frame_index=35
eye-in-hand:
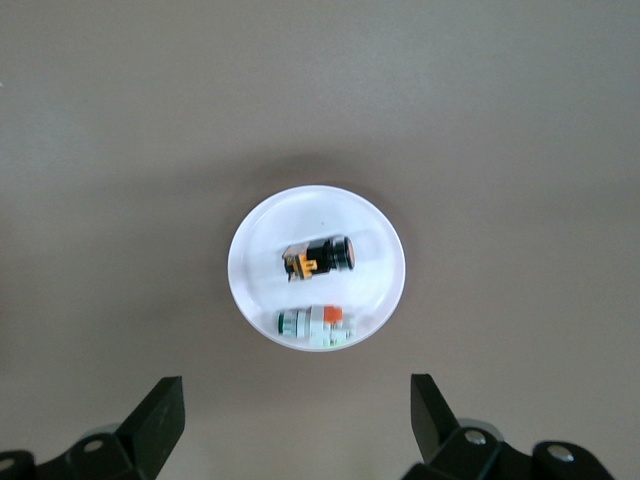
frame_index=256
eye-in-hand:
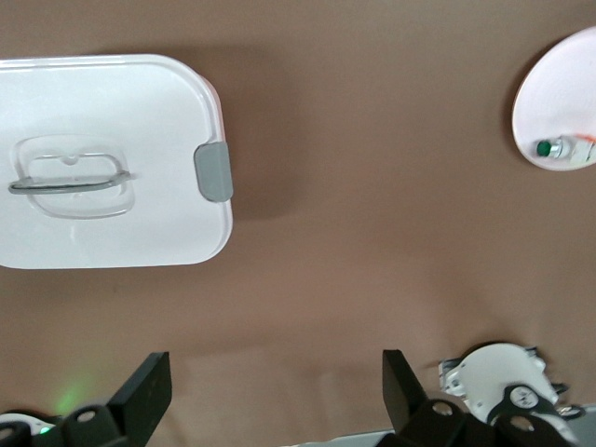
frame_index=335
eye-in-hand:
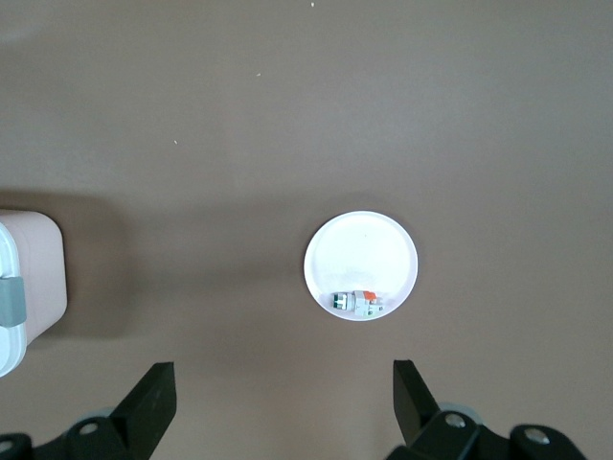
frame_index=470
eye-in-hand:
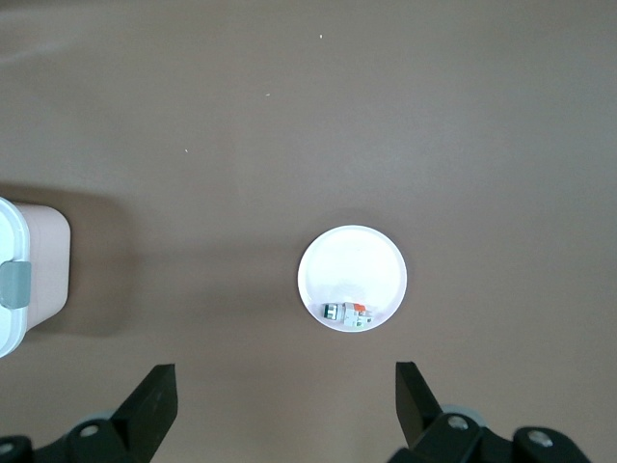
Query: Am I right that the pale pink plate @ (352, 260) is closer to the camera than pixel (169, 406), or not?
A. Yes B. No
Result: B.
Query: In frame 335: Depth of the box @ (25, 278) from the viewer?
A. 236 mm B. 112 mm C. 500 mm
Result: C.
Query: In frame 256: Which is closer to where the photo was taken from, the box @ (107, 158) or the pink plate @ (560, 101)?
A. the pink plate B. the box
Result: B.
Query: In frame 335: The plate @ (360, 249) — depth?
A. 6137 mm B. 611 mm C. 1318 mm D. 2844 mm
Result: B.
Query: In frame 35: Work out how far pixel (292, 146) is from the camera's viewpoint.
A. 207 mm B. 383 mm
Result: B.
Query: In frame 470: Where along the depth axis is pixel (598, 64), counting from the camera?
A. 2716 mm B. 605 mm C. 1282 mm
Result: B.
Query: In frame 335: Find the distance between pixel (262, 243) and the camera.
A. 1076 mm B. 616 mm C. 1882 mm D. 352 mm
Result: B.
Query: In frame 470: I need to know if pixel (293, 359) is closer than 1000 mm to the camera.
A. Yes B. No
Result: A.
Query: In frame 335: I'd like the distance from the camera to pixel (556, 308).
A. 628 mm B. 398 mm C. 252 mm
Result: A.
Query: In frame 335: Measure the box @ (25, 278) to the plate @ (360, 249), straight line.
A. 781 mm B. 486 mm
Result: B.
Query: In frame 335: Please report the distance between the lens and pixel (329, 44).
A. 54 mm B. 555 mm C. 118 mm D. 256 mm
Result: B.
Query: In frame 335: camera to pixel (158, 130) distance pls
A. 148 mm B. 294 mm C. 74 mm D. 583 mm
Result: D.
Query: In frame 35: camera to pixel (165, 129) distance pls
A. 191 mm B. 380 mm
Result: B.
